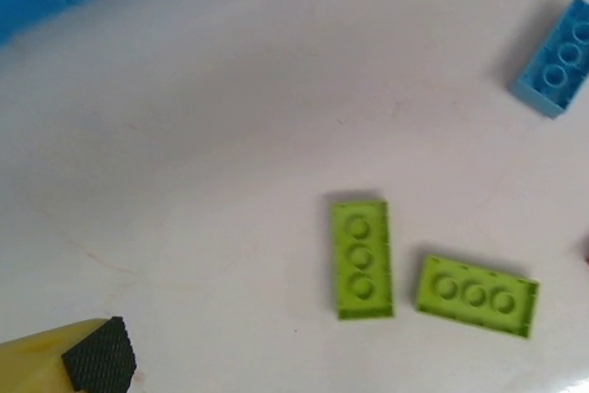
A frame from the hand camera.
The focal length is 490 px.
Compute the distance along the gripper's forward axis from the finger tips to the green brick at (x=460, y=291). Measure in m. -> ~0.143 m
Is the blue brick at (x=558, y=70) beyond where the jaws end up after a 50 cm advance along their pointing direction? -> no
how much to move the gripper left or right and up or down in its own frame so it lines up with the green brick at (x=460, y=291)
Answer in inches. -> right 2.0 in, down 4.4 in
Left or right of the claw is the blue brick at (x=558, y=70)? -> right
